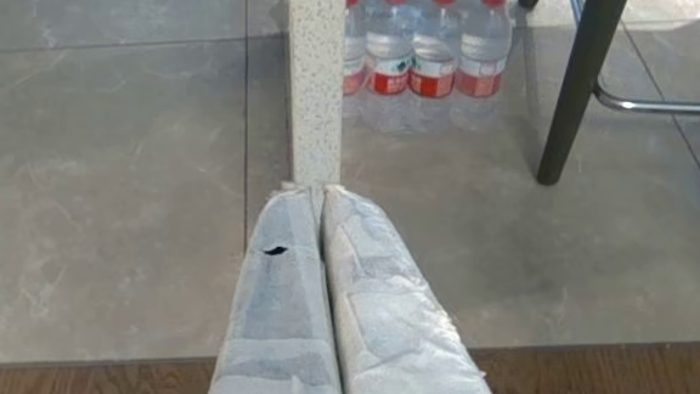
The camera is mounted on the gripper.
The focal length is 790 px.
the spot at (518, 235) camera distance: 104cm.
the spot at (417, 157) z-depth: 113cm.
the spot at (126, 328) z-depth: 91cm.
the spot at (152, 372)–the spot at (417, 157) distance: 48cm.
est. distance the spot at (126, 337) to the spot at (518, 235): 51cm.
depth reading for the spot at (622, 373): 90cm.
